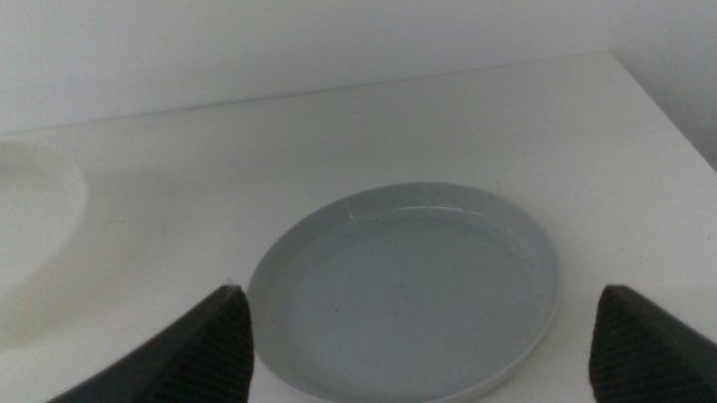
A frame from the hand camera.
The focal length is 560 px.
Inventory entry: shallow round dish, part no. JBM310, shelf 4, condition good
Q1. From the tips of the fingers, how far forward along the approach axis is the grey bowl near (410,290)?
A1. The remaining forward travel before the fingers are even with the grey bowl near (410,290) is 0.199 meters.

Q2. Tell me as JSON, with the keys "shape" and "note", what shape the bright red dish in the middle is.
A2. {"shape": "round", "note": "The dish in the middle is grey, not bright red."}

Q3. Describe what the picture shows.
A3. A shallow round grey dish sits on a white surface between dark gripper fingers, with part of a white rounded object at the left edge.

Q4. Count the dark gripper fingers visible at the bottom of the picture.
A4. There are two dark gripper fingers.

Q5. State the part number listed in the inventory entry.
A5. The part number is JBM310.

